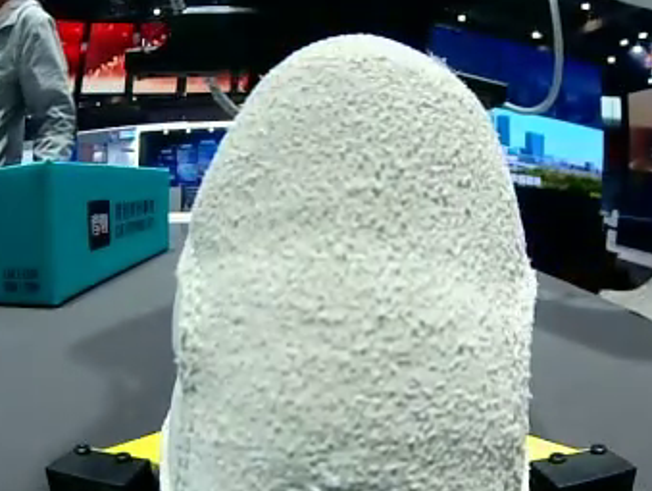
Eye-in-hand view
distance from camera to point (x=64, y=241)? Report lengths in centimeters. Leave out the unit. 35.0
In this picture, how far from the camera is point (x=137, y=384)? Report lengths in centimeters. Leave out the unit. 20.8
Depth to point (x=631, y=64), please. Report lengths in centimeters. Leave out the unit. 389.4
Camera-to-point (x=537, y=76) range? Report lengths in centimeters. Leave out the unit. 374.6
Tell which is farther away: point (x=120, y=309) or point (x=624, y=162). point (x=624, y=162)
